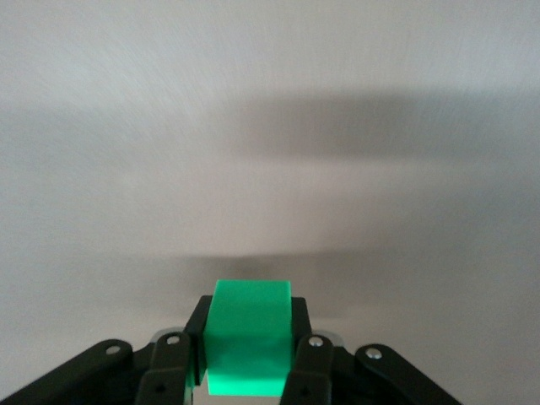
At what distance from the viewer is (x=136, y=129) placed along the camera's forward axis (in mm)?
164

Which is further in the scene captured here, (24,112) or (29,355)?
(29,355)

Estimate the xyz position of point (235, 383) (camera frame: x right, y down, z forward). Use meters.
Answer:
(-0.014, 0.069, 0.127)

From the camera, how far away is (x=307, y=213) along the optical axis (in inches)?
6.80

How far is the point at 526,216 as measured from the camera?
0.549 feet

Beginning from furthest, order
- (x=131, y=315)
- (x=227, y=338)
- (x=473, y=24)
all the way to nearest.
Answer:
(x=131, y=315) → (x=473, y=24) → (x=227, y=338)

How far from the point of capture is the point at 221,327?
12.3 centimetres

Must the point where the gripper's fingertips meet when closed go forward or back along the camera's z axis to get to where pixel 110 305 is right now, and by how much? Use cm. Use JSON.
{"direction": "forward", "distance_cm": 3.1}

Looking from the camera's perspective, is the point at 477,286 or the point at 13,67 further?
the point at 477,286

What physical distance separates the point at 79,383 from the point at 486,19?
0.675 feet

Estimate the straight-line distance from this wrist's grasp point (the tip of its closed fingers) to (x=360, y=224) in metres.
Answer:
0.078

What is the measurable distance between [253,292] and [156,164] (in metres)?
0.083

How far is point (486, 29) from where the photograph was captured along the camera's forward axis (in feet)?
0.471

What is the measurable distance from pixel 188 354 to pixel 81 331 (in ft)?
0.436

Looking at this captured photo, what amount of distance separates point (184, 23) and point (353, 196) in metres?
0.116

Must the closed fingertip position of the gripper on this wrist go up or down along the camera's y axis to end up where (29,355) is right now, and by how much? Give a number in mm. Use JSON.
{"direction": "down", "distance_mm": 34}

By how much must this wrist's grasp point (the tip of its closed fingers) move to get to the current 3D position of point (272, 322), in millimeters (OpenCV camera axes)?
(10, -17, -38)

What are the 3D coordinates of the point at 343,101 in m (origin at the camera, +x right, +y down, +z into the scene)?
(0.034, -0.050, 0.155)

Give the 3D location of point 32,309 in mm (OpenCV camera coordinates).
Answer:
(-148, 63, 199)

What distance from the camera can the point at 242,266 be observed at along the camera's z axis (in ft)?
0.603

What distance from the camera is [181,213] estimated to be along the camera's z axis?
0.176 m

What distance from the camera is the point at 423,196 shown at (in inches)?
6.57

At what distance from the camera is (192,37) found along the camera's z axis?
150 millimetres

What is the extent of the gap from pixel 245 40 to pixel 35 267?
174 millimetres

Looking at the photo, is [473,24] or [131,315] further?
[131,315]

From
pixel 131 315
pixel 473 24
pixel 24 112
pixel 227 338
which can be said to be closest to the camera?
pixel 227 338

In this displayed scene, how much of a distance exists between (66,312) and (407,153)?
217 millimetres
